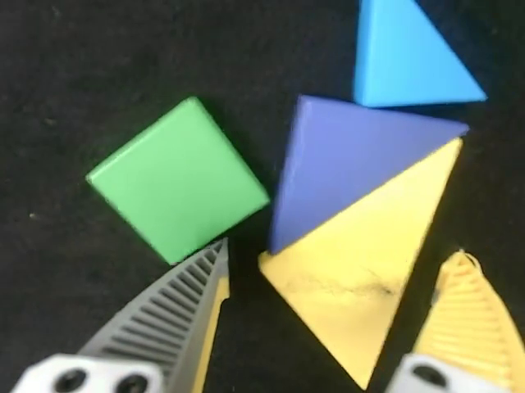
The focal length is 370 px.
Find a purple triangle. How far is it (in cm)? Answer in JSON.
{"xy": [344, 164], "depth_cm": 10.5}
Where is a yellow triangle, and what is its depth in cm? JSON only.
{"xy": [362, 269], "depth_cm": 11.4}
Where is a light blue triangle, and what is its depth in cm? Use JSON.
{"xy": [406, 61], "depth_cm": 9.6}
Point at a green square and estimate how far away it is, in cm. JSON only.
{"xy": [177, 180], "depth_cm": 10.1}
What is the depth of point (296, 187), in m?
0.106
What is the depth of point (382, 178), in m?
0.107
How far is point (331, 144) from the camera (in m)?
0.102
